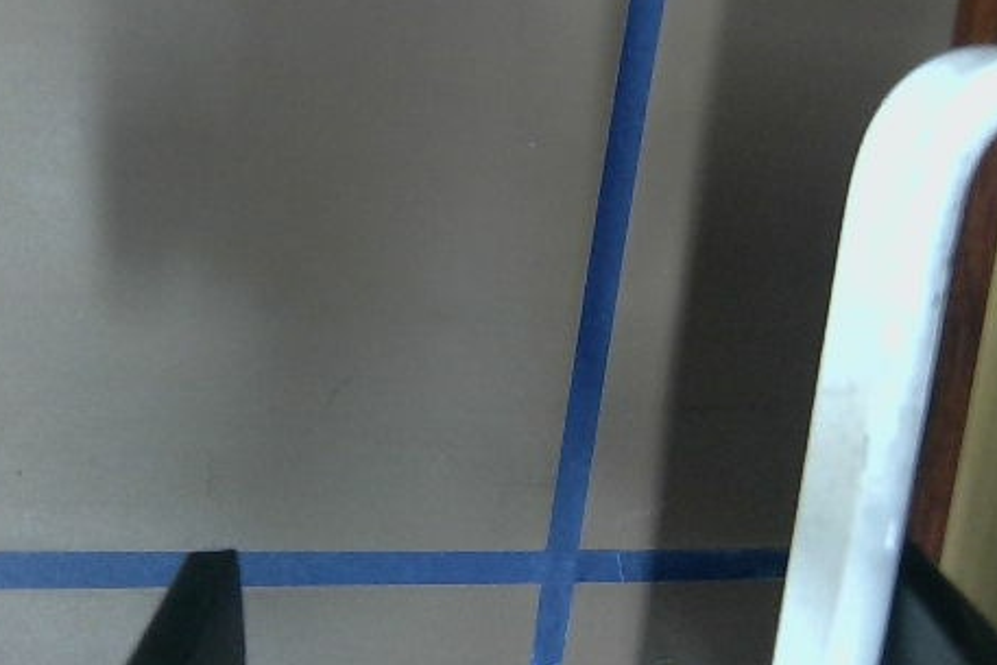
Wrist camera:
How far does the camera sit from the white metal handle located at (873,397)? Use cm. Number only.
Answer: 14
Homework: in the wrist camera image, how far above or below the gripper axis is the white metal handle located at (873,397)? Use cm. Number only. Positive means down.
Answer: -3
Should the end effector go left or right so it's aligned with the white metal handle located at (873,397)?
Answer: right
